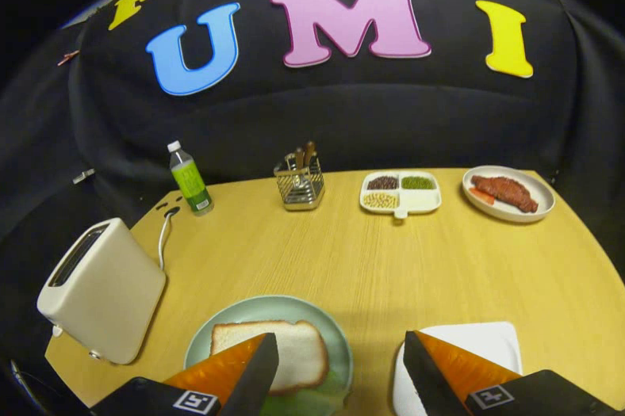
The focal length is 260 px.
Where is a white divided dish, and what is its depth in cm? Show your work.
Position in the image: (418, 200)
Edge pixels: (360, 194), (440, 194)
Size in the image = 440 − 360 = 80 px
Physical size ≈ 15.9 cm
Depth = focal length × physical size / size in the image = 260 × 15.9 / 80 = 51.7 cm
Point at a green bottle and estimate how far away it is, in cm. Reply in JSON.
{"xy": [182, 163], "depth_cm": 50.7}
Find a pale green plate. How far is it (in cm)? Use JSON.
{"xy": [294, 413], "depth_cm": 19.2}
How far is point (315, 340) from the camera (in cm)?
26.0
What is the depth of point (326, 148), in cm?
66.2
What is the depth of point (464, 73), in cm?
47.3
